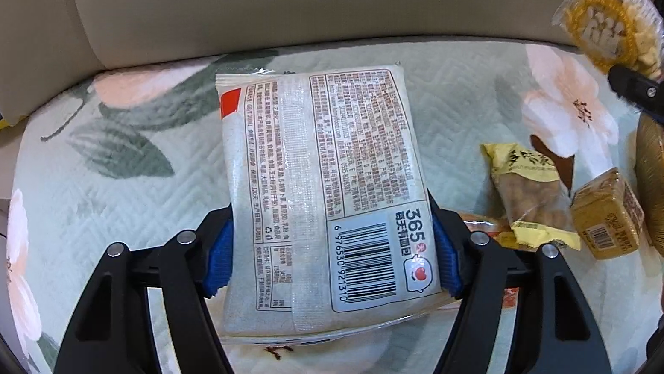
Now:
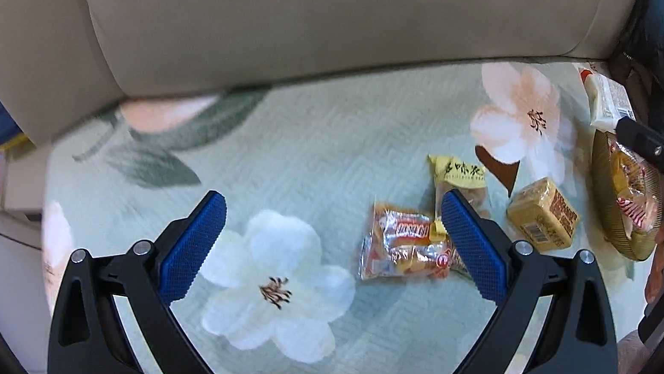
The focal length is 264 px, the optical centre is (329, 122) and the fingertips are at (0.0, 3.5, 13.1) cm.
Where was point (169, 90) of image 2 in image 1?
[152, 59]
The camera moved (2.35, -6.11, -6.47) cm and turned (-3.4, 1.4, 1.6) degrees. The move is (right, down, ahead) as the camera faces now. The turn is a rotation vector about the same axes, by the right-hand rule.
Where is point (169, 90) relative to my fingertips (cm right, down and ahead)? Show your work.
Match in image 1: (152, 59)
Lens distortion: too large to triangulate
Estimated depth: about 23.1 cm
Right of the camera: about -16.3 cm
Down from the camera: about -3.2 cm
Offset = (right, down, depth) - fingertips = (-16.3, -3.2, 23.1) - (0.0, 3.5, 13.1) = (-16.3, -6.7, 10.0) cm
Between the fingers? no
